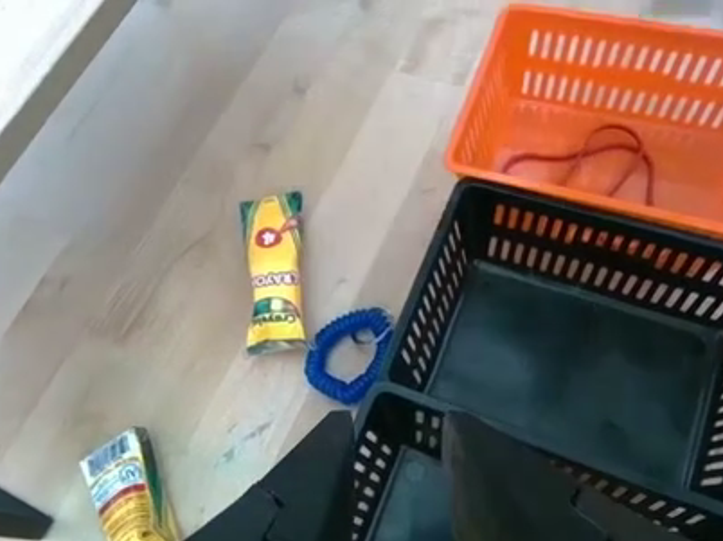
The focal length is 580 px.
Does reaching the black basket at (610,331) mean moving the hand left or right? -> Right
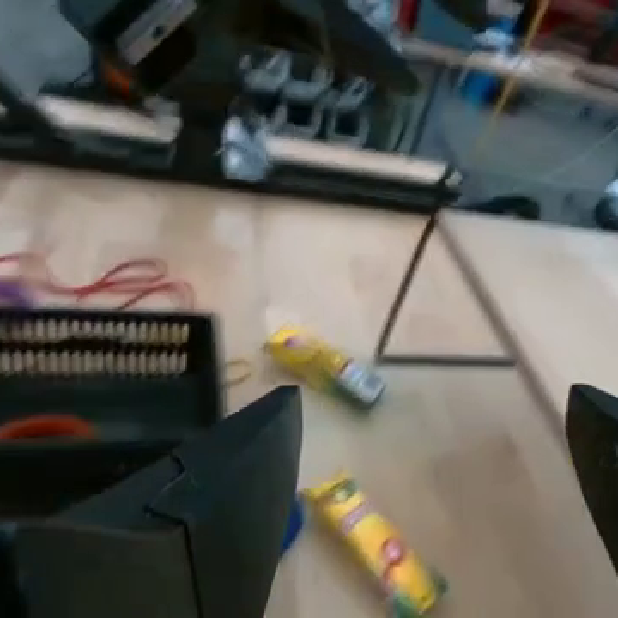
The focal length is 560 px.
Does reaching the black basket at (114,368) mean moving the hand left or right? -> Left
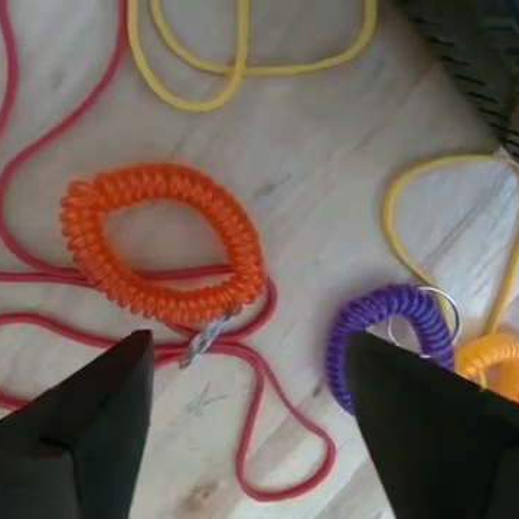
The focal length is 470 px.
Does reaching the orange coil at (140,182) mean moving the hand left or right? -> Left
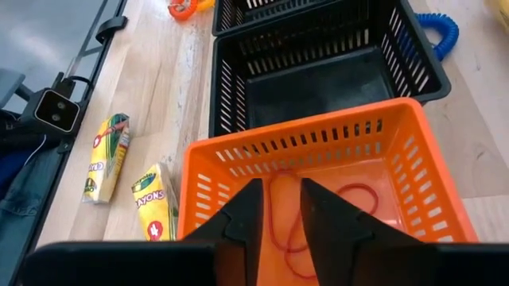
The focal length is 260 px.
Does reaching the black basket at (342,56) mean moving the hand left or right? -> Right
